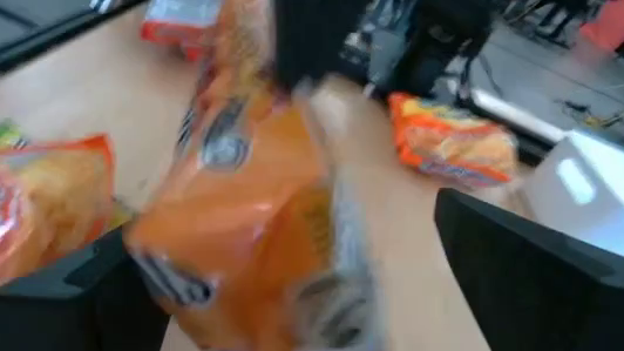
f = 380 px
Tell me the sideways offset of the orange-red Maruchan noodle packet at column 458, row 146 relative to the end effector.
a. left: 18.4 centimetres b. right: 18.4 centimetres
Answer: b. right: 18.4 centimetres
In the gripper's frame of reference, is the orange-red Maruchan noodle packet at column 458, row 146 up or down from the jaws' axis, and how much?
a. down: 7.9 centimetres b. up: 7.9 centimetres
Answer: a. down: 7.9 centimetres
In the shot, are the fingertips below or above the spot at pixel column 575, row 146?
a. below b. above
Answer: a. below
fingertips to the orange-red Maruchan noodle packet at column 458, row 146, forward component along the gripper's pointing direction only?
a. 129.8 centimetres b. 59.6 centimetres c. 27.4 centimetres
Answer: c. 27.4 centimetres
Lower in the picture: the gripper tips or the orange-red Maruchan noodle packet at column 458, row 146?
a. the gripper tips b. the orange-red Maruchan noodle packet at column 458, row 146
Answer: a. the gripper tips
